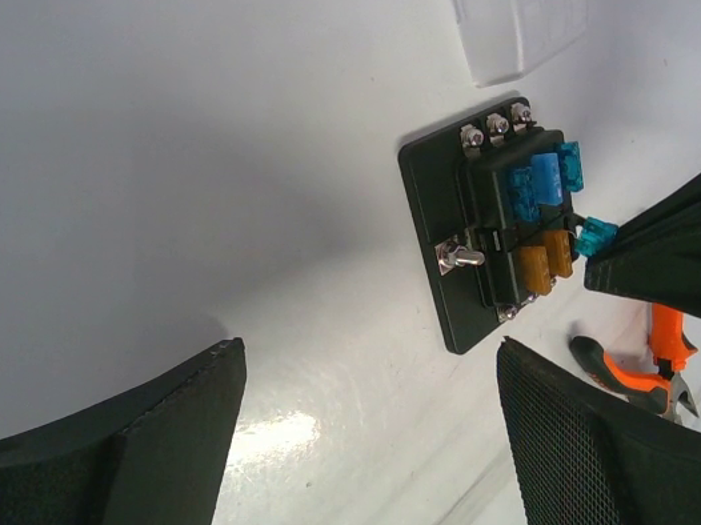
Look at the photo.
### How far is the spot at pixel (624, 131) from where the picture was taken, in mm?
265 mm

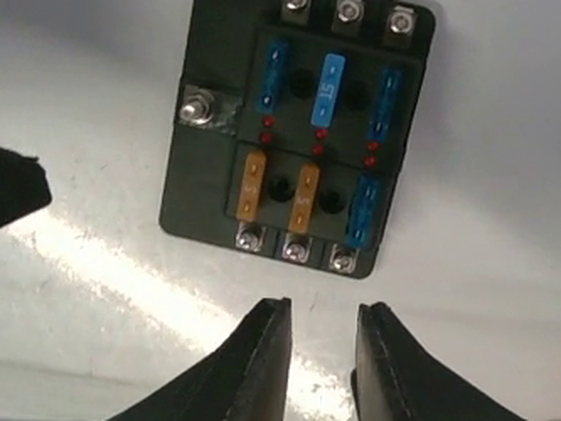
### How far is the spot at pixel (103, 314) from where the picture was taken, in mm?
235 mm

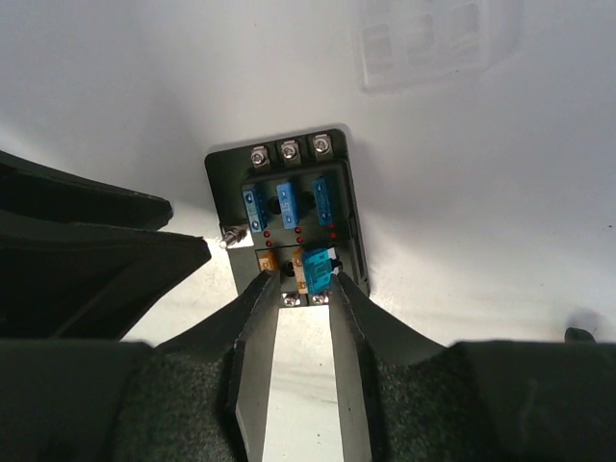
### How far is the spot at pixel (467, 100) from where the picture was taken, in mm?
156 mm

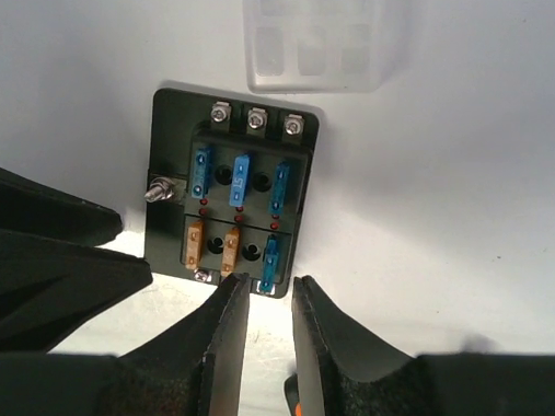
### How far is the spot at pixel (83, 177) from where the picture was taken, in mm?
205 mm

